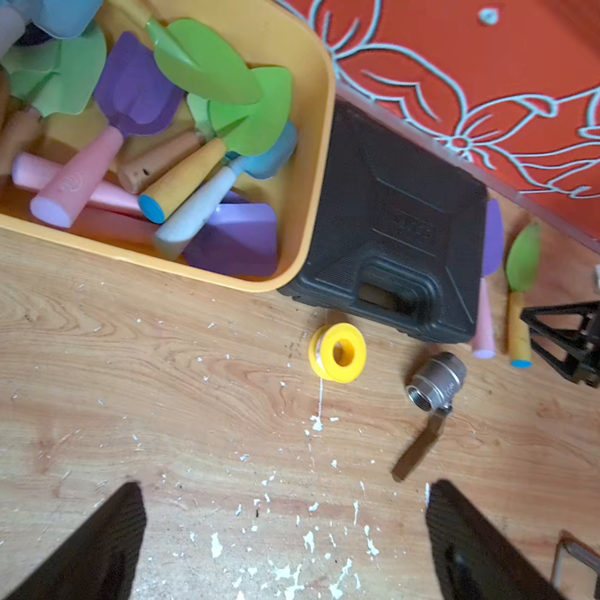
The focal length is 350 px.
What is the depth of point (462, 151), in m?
0.522
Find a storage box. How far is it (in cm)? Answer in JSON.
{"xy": [272, 40], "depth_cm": 34.1}
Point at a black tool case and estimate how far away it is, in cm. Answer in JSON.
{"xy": [393, 264], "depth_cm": 35.2}
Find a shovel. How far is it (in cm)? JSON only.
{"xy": [137, 98], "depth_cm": 31.4}
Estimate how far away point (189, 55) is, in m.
0.330
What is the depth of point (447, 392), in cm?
38.9
